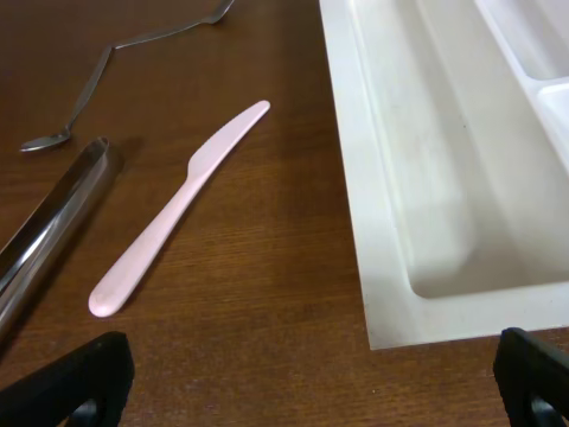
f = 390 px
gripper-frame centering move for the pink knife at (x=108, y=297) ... left: 11.6 centimeters and down: 6.4 centimeters
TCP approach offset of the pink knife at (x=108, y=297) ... 10.1 centimeters
